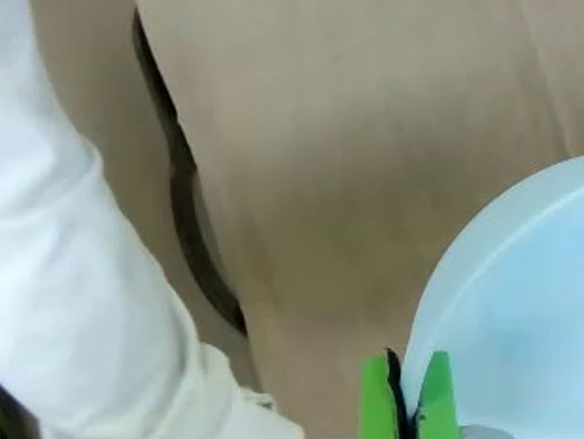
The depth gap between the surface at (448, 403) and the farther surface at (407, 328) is 11 inches.
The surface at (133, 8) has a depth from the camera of 15 inches.
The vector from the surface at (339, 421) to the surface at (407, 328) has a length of 3 inches.
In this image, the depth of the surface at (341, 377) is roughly 15 inches.
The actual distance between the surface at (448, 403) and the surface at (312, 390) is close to 11 inches.
